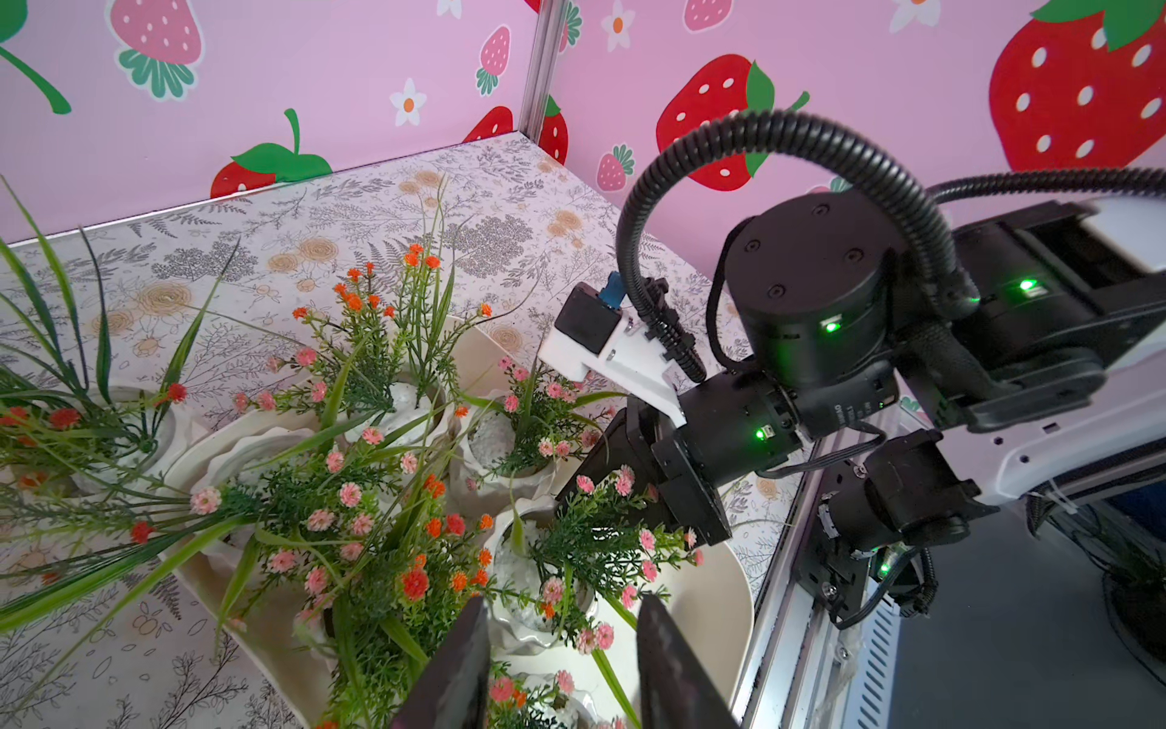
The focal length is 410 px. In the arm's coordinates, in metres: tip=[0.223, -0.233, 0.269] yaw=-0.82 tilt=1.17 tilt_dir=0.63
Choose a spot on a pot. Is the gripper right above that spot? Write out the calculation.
Pot: at (516, 639)
Going straight down, the gripper lands at: (474, 692)
Offset right in the image ~ 0.010 m
Offset up in the image ~ 0.015 m
Image right, in the arm's axes = (cos(yaw), sin(yaw)) = (cos(-0.82), sin(-0.82)) = (0.682, -0.731)
Image up, in the arm's axes = (-sin(yaw), cos(yaw)) = (0.731, 0.682)
Move = offset right * image right + offset up * image up = 0.010 * (0.682, -0.731) + 0.015 * (0.731, 0.682) = (0.018, 0.003) m
Goal = tip + move = (0.223, -0.233) + (0.018, 0.003) = (0.241, -0.230) m
Length of the move = sqrt(0.018**2 + 0.003**2) = 0.018 m
Lined up (within 0.02 m)? 0.018 < 0.02, so yes
